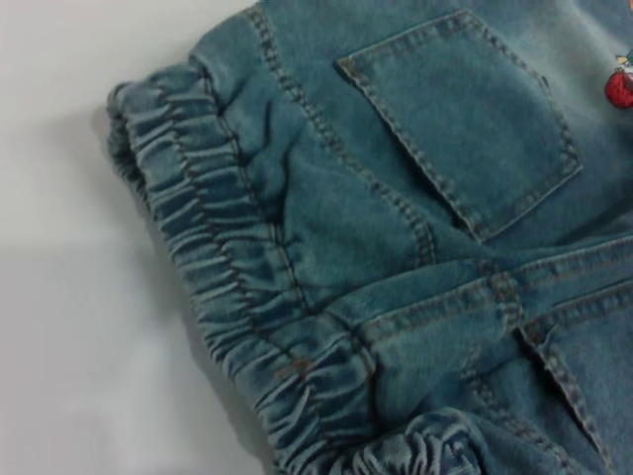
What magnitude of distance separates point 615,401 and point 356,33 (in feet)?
0.780

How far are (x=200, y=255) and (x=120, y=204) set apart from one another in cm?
4.6

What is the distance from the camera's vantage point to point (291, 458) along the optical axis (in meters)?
0.230

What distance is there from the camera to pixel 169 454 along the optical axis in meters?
0.234

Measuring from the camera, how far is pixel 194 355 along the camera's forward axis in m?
0.253

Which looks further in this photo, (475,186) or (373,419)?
(475,186)

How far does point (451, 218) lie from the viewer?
32.0 cm

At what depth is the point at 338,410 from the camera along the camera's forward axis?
0.239 m

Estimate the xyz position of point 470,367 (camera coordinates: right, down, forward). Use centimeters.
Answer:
(7.3, 5.8, 27.6)

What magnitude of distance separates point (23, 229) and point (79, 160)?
0.128 ft

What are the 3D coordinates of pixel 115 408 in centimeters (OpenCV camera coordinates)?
(-7.6, 6.5, 23.5)

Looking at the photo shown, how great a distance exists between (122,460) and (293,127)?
167 millimetres

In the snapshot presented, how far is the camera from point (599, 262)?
0.302m

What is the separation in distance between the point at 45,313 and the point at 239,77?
0.138 m

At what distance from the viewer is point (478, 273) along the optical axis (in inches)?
10.87

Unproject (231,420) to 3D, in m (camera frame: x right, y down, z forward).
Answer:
(-0.032, 0.074, 0.247)

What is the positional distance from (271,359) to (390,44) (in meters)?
0.206

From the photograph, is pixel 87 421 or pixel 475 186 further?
pixel 475 186

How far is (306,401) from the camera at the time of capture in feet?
0.776

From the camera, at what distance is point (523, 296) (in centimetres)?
27.8
